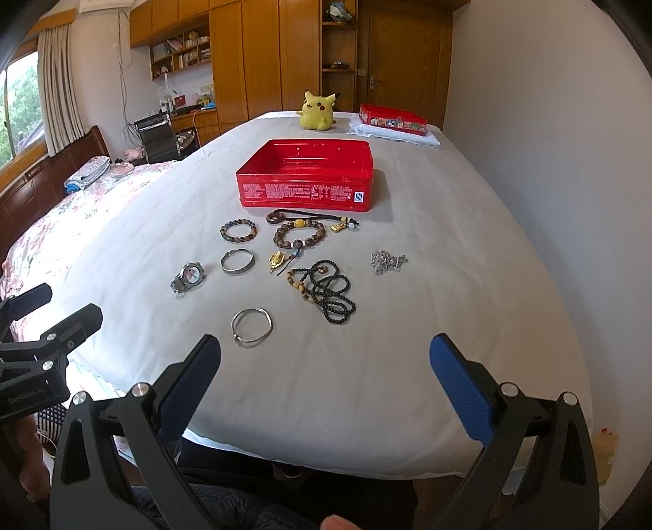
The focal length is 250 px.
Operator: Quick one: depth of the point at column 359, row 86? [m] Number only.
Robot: 2.230
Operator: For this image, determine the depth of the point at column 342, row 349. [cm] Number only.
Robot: 25.1
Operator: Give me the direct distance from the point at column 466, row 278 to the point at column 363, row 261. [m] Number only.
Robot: 0.153
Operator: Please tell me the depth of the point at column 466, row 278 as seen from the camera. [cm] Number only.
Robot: 32.3
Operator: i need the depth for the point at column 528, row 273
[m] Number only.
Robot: 0.330
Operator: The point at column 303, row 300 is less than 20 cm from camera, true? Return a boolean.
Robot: False
